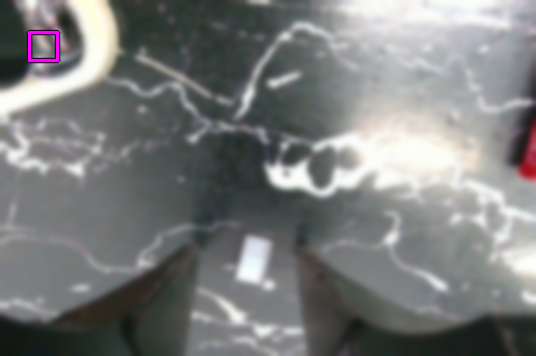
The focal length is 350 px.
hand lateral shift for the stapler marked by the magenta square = 2.2 inches left
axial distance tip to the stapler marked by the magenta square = 0.7 inches
